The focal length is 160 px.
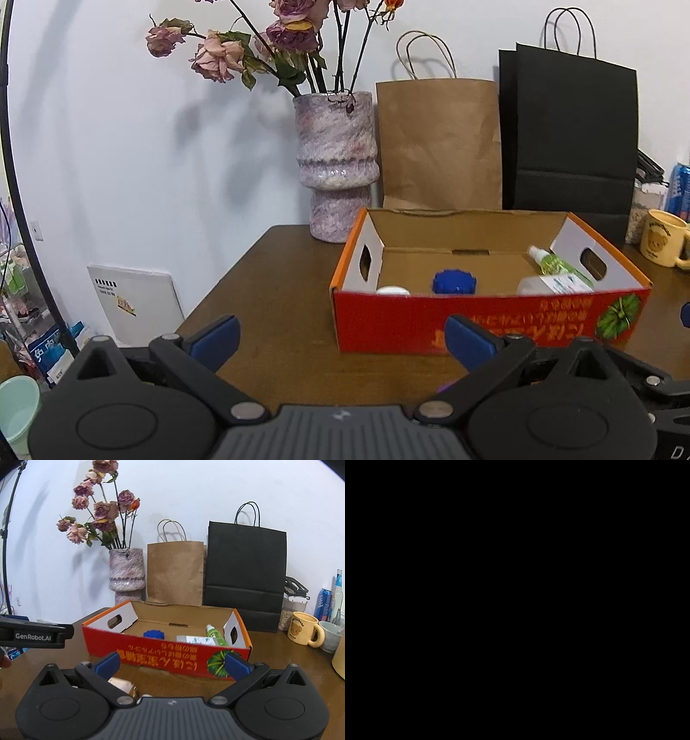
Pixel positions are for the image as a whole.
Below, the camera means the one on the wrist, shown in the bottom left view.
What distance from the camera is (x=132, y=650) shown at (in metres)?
0.283

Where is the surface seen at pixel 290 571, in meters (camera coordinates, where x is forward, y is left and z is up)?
(0.481, -0.451, 0.171)

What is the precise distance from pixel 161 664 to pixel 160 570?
364mm

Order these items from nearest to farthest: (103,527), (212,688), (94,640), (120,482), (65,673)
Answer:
(65,673), (212,688), (94,640), (103,527), (120,482)

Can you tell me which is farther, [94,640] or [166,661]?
[94,640]

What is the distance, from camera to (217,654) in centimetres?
24.6

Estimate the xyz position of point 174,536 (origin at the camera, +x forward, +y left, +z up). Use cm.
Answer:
(55.0, -0.4, 29.5)

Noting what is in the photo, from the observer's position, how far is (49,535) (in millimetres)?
666

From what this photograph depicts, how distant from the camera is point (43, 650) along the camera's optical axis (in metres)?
0.310

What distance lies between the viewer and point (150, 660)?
0.925 feet

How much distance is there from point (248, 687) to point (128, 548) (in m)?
0.524

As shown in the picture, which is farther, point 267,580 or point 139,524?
point 139,524

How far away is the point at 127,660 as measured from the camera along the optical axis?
0.978ft

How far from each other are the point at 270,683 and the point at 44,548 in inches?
46.15

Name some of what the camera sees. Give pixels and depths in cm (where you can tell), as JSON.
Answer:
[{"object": "red cardboard box", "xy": [168, 654], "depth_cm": 26.7}, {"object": "green spray bottle", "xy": [216, 635]}]

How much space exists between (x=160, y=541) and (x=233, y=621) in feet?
1.319

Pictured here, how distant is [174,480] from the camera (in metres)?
0.465

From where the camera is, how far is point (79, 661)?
296 mm
